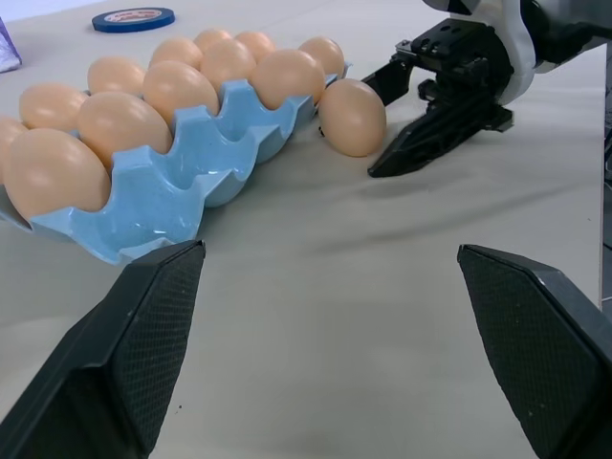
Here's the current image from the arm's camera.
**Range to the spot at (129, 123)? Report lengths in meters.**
0.180 meters.

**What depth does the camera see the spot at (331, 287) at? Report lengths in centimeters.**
16.8 centimeters.

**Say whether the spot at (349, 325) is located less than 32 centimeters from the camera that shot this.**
Yep.

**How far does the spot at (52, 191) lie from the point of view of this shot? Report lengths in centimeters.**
15.7 centimeters.

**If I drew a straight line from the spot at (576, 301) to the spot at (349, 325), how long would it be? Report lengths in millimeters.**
93 millimeters.

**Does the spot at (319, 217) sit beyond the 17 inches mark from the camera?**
Nope.

